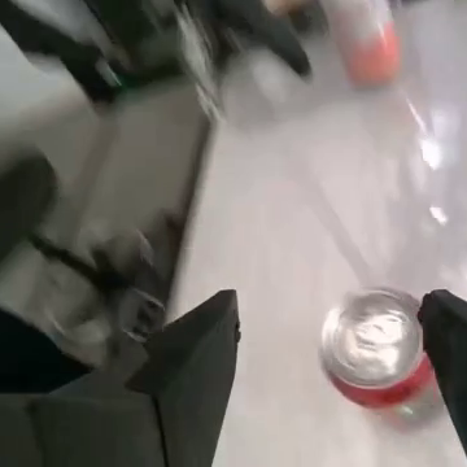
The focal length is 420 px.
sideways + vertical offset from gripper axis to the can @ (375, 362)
Go 0.029 metres right and 0.081 metres down.
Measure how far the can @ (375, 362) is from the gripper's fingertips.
Around 0.118 metres, I'd say.
